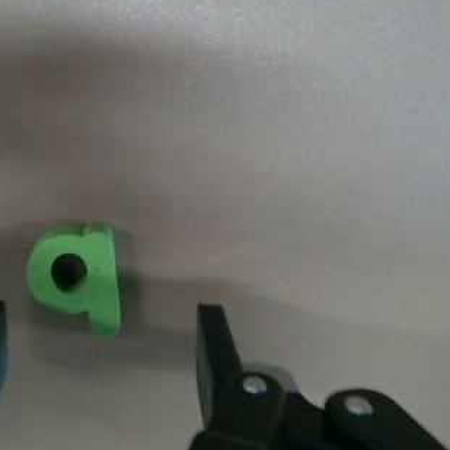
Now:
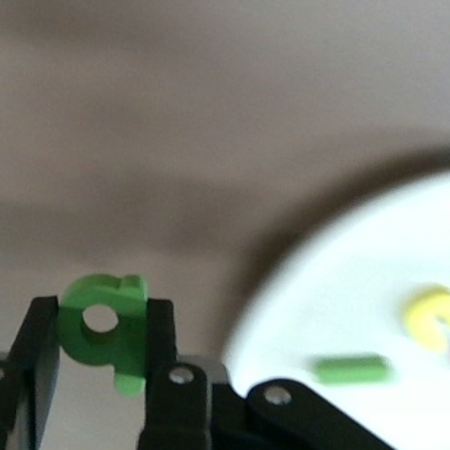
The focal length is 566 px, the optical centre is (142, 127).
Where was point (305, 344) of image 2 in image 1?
out of view
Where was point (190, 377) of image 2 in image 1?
on the gripper
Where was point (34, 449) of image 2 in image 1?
on the gripper
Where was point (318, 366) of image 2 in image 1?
out of view
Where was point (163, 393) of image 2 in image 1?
on the gripper
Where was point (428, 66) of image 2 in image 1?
out of view
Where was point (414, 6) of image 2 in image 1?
out of view
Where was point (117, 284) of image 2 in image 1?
moved
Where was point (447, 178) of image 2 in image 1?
out of view
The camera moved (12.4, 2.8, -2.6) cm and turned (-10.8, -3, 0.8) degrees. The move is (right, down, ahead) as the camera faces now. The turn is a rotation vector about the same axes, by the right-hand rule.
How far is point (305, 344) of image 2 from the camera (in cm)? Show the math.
Same point in image 1: out of view, so can't triangulate
Estimated depth: about 23.5 cm
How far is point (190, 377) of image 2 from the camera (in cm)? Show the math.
Same point in image 1: it moves with the camera, so can't triangulate
Estimated depth: about 11.6 cm
